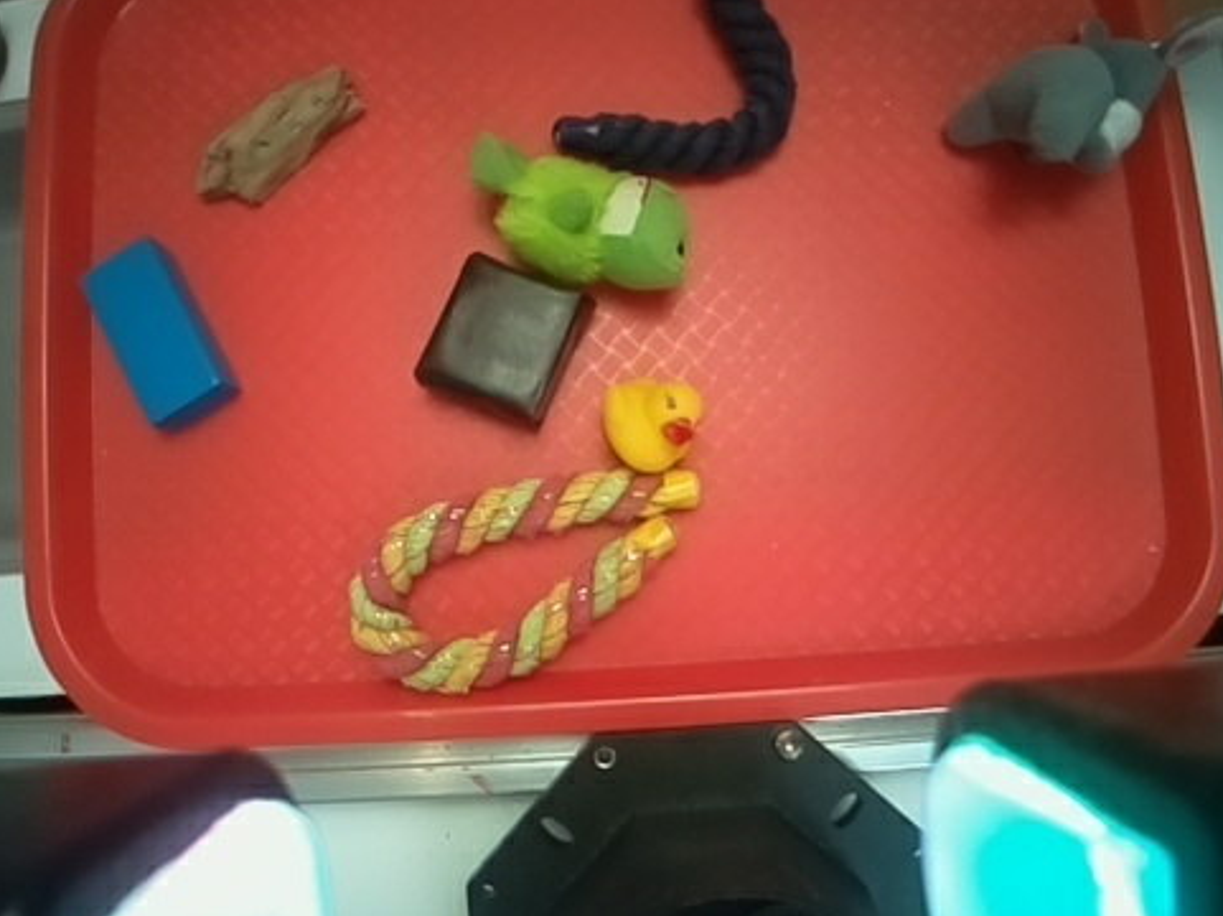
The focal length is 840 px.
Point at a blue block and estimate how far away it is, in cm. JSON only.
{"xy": [163, 334], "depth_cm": 27.9}
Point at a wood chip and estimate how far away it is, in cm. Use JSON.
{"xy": [280, 138], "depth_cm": 28.5}
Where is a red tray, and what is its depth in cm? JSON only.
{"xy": [931, 576], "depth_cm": 29.1}
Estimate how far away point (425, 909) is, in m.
0.28
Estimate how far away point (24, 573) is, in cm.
27.2
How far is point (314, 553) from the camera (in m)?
0.29
